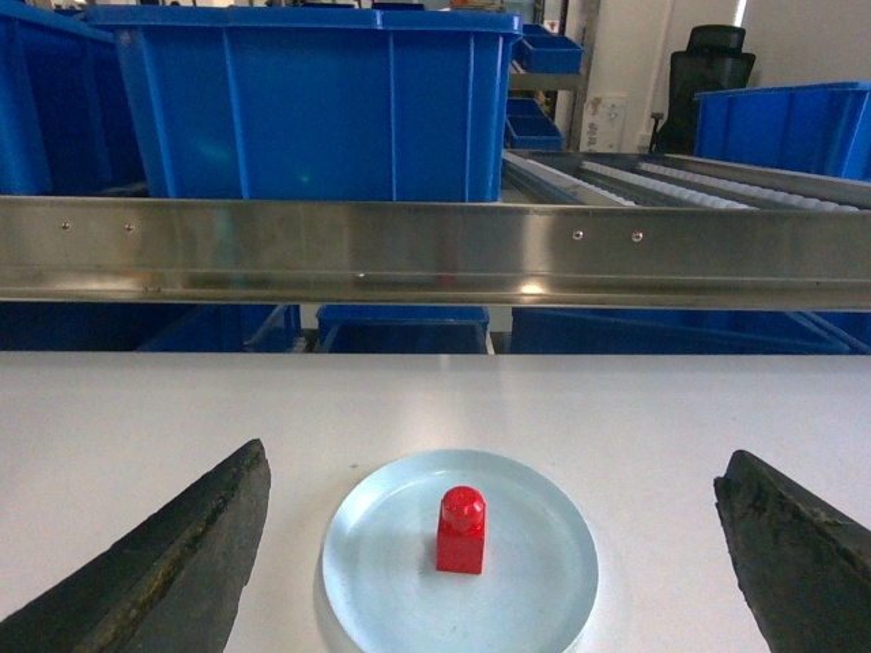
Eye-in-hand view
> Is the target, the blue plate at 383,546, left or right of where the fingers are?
left
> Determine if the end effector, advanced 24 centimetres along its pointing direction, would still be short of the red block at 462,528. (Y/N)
N.
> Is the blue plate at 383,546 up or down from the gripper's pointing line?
down
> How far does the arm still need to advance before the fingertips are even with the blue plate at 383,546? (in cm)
17.4
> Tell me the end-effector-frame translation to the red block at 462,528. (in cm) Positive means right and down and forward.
-0.1, 20.7, 15.9
